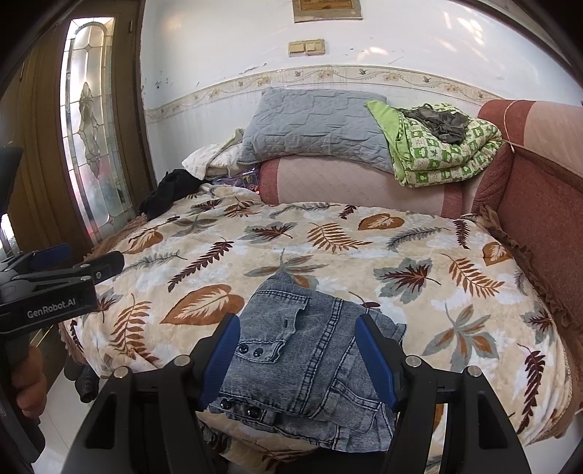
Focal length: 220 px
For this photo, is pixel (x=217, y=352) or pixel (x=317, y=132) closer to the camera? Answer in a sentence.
In this photo, of pixel (x=217, y=352) and pixel (x=317, y=132), the one closer to the camera is pixel (x=217, y=352).
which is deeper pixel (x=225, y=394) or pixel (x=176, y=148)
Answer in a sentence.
From the camera's viewpoint, the farther of pixel (x=225, y=394) and pixel (x=176, y=148) is pixel (x=176, y=148).
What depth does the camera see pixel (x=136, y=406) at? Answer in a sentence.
The camera is separated from pixel (x=136, y=406) by 52 mm.
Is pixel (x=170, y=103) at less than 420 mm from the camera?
no
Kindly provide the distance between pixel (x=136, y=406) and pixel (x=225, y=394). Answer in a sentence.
Pixel (x=225, y=394) lies at a distance from pixel (x=136, y=406) of about 192 mm.
